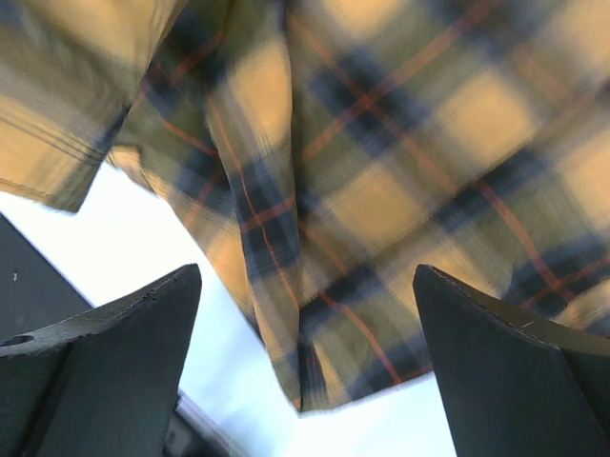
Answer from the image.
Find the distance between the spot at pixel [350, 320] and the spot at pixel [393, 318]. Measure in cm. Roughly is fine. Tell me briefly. Best guess: 3 cm.
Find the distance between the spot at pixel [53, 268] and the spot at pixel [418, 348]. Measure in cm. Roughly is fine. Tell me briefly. Best guess: 31 cm.
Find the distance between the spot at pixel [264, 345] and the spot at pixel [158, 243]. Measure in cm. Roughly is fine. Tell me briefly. Best guess: 12 cm.
